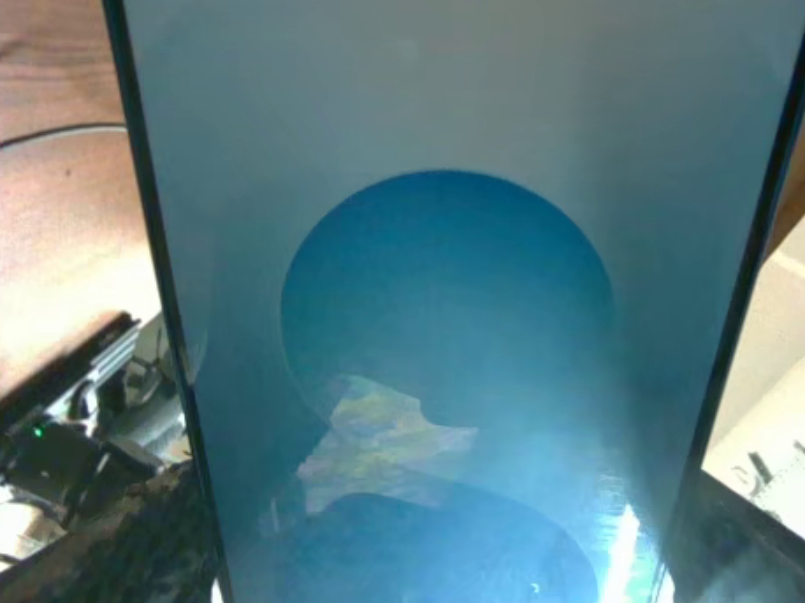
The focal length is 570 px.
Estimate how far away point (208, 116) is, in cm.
6.8
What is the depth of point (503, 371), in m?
0.081
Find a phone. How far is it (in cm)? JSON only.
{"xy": [459, 160], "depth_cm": 7.0}
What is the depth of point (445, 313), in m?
0.078
